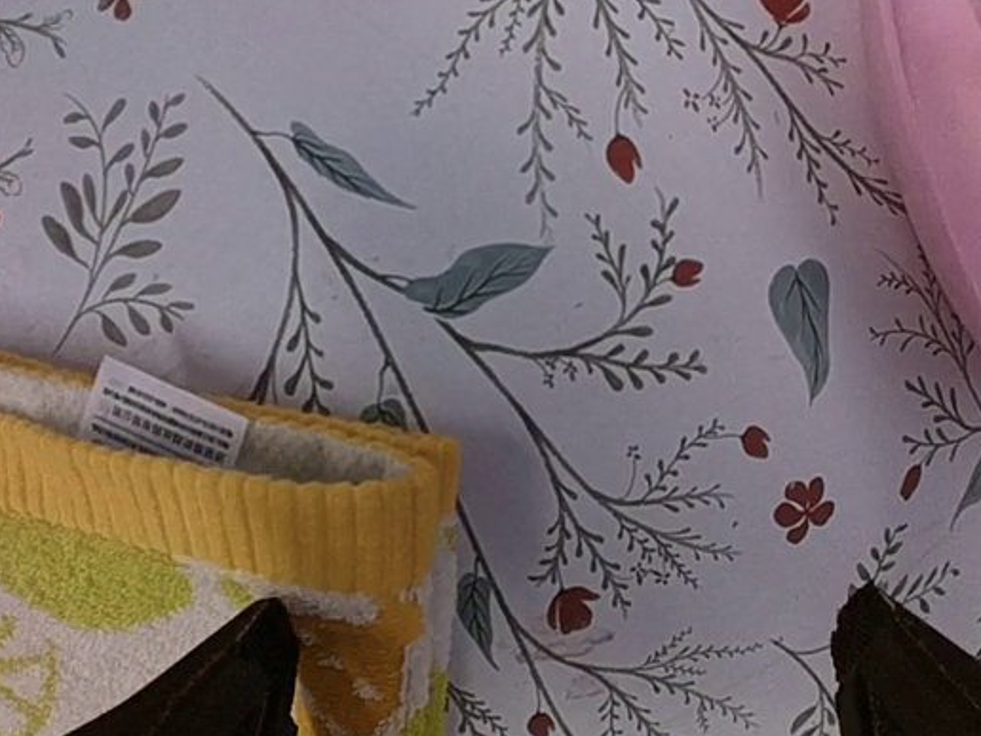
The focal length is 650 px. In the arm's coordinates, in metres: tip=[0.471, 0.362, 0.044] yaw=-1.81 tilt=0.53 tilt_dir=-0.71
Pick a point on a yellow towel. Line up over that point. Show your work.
Yellow towel: pixel (96, 560)
Going straight down, the gripper lands at: (523, 566)
Error right in the picture ≈ -0.082 m
Error up in the picture ≈ 0.008 m
Picture right, in the arm's axes = (cos(yaw), sin(yaw)) = (cos(-1.81), sin(-1.81)) = (-0.237, -0.972)
Picture up, in the arm's axes = (-sin(yaw), cos(yaw)) = (0.972, -0.237)
Move = error right · picture right + error up · picture up = -0.082 · (-0.237, -0.972) + 0.008 · (0.972, -0.237) = (0.027, 0.078) m
New position = tip + move = (0.471, 0.362) + (0.027, 0.078) = (0.498, 0.440) m
Length of the move = √(0.027² + 0.078²) = 0.083 m
Already lined up (within 0.02 m)? 0.083 ≥ 0.02, so no
